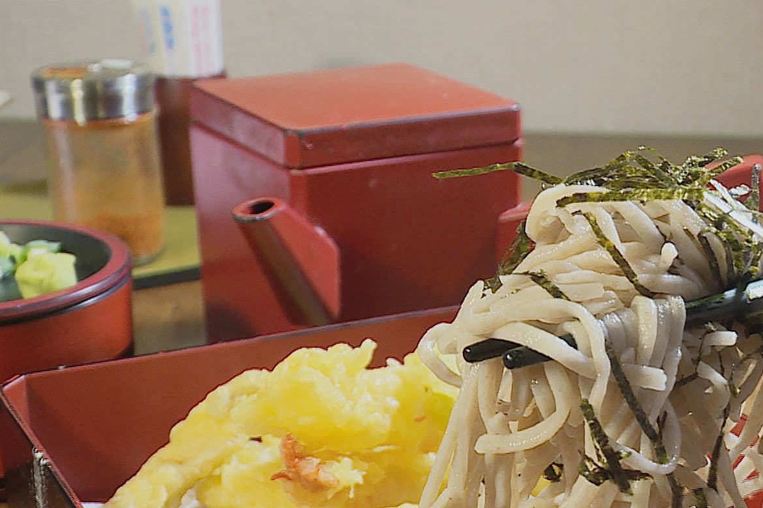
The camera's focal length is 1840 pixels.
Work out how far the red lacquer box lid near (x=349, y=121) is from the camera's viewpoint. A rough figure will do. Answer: 0.72 m.
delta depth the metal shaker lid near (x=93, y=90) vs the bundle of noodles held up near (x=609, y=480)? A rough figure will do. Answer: 0.32 m.
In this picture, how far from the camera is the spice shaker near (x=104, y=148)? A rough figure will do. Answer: 0.83 m.
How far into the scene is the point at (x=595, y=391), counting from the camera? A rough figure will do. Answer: 0.48 m.
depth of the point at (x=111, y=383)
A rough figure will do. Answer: 0.65 m.
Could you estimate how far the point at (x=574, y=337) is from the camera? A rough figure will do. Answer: 0.49 m.
